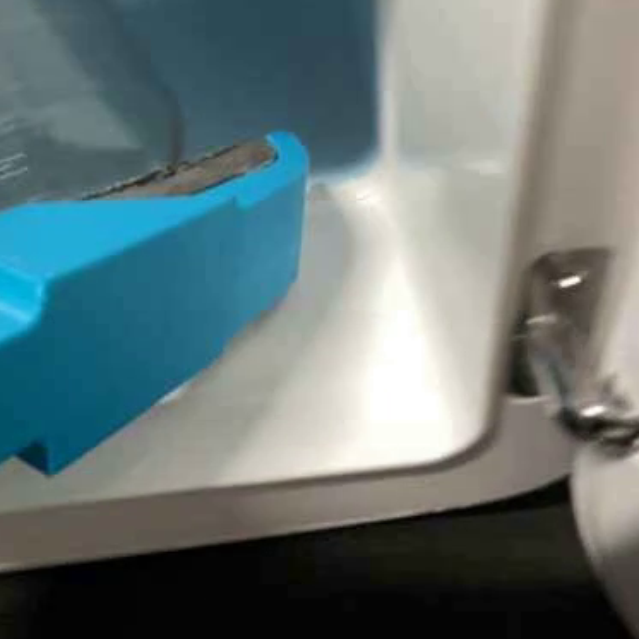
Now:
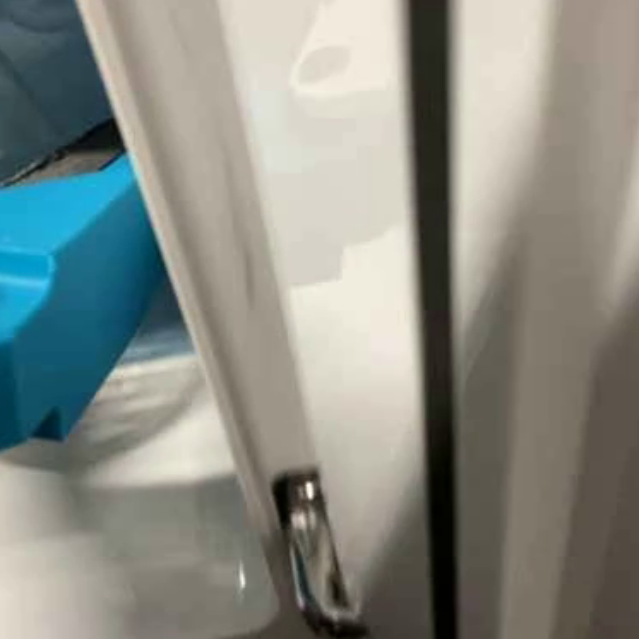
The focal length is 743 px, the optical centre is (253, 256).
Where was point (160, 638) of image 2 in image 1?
[328, 457]
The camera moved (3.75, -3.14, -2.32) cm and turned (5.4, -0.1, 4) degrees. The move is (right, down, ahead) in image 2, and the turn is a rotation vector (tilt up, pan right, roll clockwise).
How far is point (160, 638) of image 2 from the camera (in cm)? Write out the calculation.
Match in image 1: (328, 457)
Lens distortion: small
Corrected for the turn = (328, 457) rotated by (-5.4, 0.1, -4) degrees = (348, 528)
Parallax in x = 348 - 160 = 188 px
Pixels from centre = 348 - 253 = 95 px
Depth = (focal length * move right - pixels from centre * move ahead) / parallax = (743 * 3.75 - 95 * (-2.32)) / 188 = (2786.25 - (-220.4)) / 188 = 3006.65 / 188 = 16.0 cm
